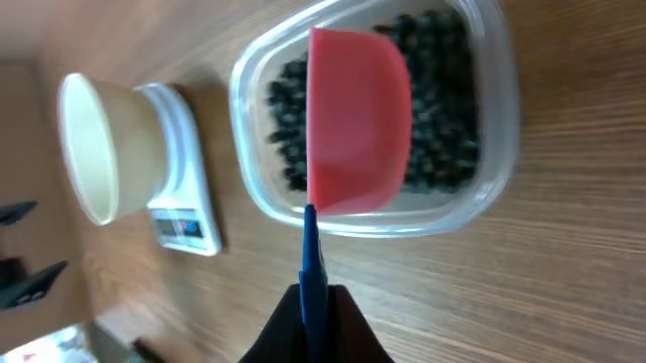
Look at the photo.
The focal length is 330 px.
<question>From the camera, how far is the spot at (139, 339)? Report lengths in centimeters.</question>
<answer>about 72.4 centimeters</answer>
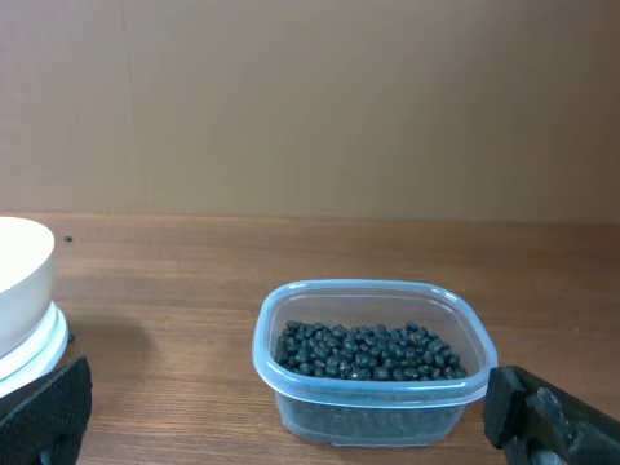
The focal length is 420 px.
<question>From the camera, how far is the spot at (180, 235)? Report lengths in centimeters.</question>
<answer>about 57.5 centimeters</answer>
